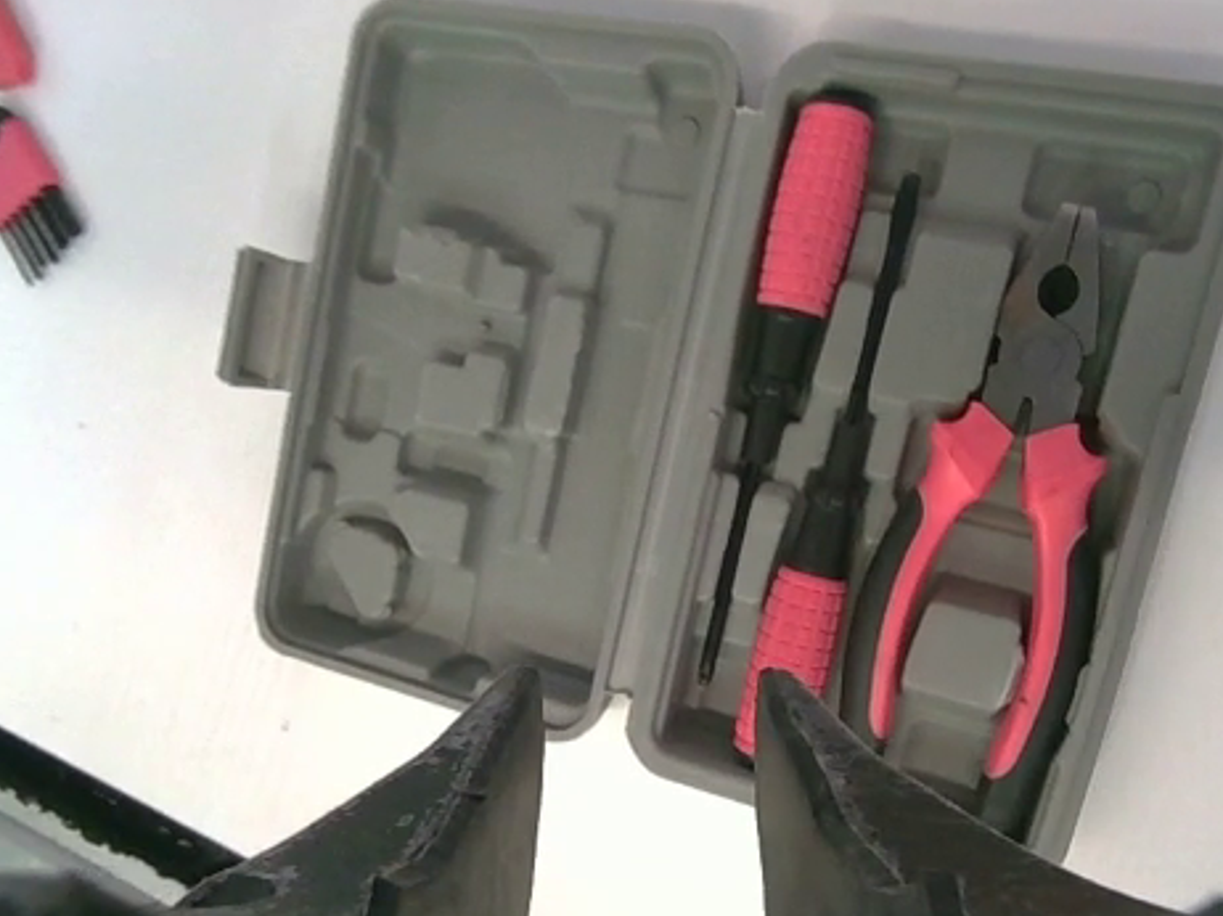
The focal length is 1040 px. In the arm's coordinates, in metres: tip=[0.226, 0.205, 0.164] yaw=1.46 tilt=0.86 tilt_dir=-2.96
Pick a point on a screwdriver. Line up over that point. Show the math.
Screwdriver: pixel (824, 168)
Spot straight below the gripper: (805, 596)
Offset right in the image ~ 0.004 m
Offset up in the image ~ 0.112 m
Image right, in the arm's axes = (cos(yaw), sin(yaw)) = (cos(1.46), sin(1.46)) = (0.111, 0.994)
Image up, in the arm's axes = (-sin(yaw), cos(yaw)) = (-0.994, 0.111)
Move = offset right * image right + offset up * image up = 0.004 * (0.111, 0.994) + 0.112 * (-0.994, 0.111) = (-0.111, 0.016) m
Goal = tip + move = (0.226, 0.205) + (-0.111, 0.016) = (0.115, 0.221) m
Length of the move = sqrt((-0.111)**2 + 0.016**2) = 0.112 m
Lined up to begin with (within 0.02 m)? 0.112 >= 0.02, so no
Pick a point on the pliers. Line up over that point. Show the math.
Pliers: pixel (1031, 393)
Spot straight below the gripper: (805, 596)
Offset right in the image ~ 0.056 m
Offset up in the image ~ 0.052 m
Image right, in the arm's axes = (cos(yaw), sin(yaw)) = (cos(1.46), sin(1.46)) = (0.111, 0.994)
Image up, in the arm's axes = (-sin(yaw), cos(yaw)) = (-0.994, 0.111)
Move = offset right * image right + offset up * image up = 0.056 * (0.111, 0.994) + 0.052 * (-0.994, 0.111) = (-0.045, 0.061) m
Goal = tip + move = (0.226, 0.205) + (-0.045, 0.061) = (0.181, 0.266) m
Length of the move = sqrt((-0.045)**2 + 0.061**2) = 0.076 m
Lined up to begin with (within 0.02 m)? 0.076 >= 0.02, so no
